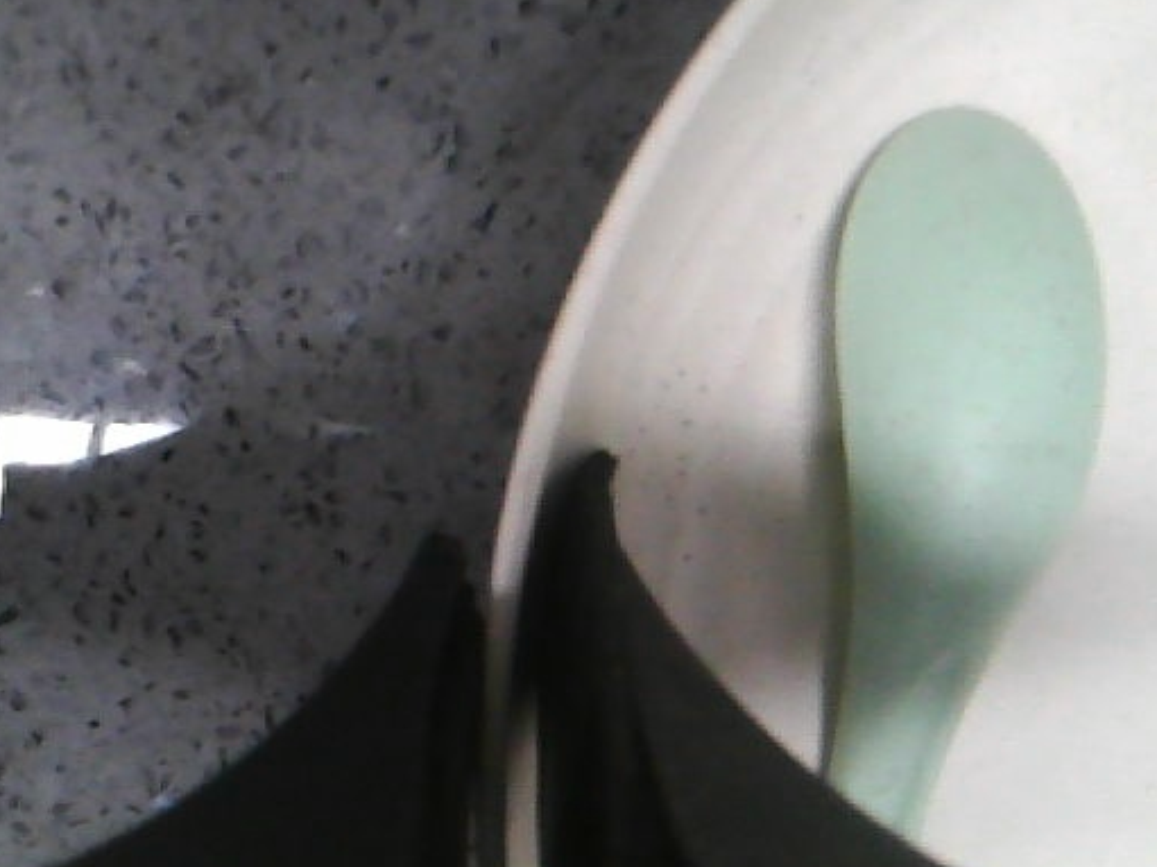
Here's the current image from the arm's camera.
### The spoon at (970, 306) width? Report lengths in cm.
3.4cm

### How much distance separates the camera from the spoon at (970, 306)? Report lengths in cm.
15.1cm

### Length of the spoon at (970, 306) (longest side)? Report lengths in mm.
84mm

